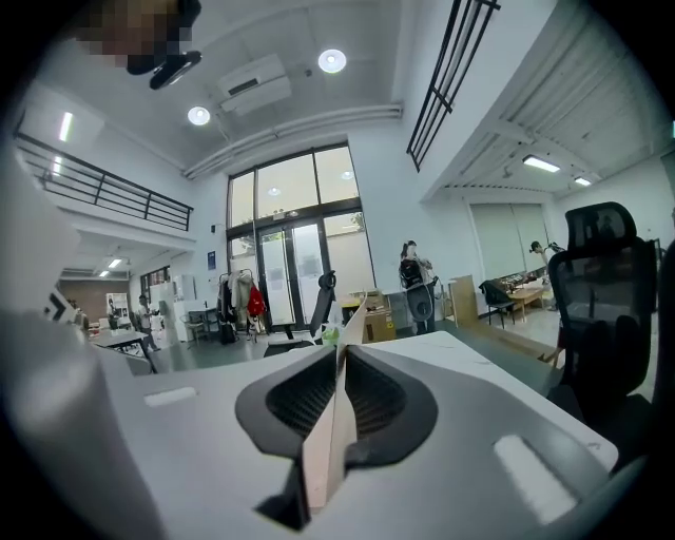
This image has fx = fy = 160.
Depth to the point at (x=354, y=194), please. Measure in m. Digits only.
3.23
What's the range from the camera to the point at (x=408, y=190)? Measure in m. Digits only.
2.84
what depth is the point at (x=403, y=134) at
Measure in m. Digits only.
2.89
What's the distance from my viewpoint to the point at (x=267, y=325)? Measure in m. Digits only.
3.18
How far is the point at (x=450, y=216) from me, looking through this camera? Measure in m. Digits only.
2.70
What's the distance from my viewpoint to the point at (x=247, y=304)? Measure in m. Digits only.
2.82
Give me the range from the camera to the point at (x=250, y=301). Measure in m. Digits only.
2.84
